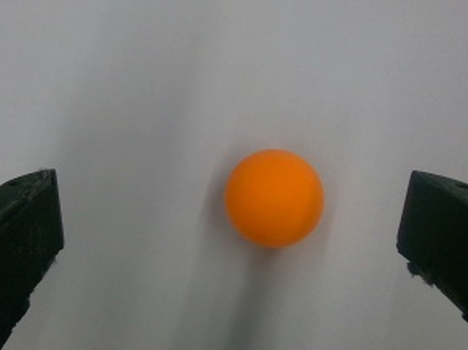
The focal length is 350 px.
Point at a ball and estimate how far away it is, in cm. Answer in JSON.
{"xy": [274, 199], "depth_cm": 13.1}
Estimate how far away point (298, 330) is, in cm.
15.5
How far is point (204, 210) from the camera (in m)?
0.174
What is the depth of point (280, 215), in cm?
13.2
